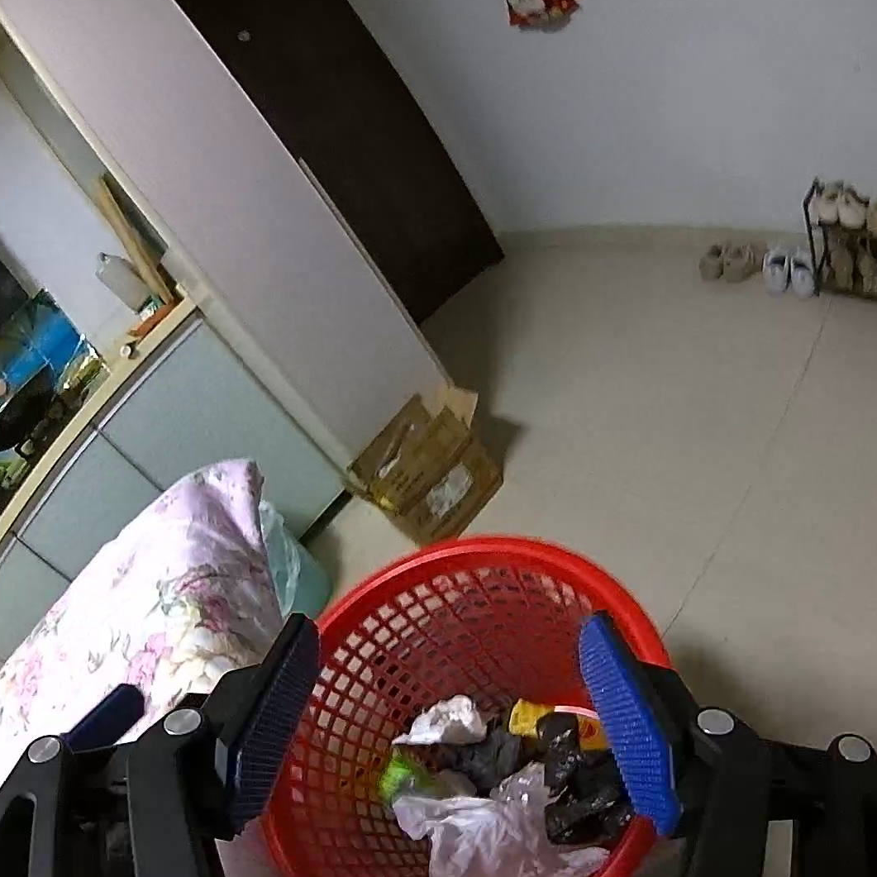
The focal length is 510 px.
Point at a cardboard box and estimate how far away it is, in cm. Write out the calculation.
Location: (429, 471)
Endpoints: (392, 421), (484, 503)
Size in the image = sqrt((484 - 392)^2 + (503 - 421)^2) = 123 px
Physical size: about 29.7 cm
Distance = focal length * physical size / size in the image = 510 * 29.7 / 123 = 123.1 cm
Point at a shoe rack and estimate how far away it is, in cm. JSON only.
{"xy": [824, 235], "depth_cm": 98.3}
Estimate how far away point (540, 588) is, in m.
0.252
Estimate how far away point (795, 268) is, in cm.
111.5
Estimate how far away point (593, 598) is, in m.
0.215
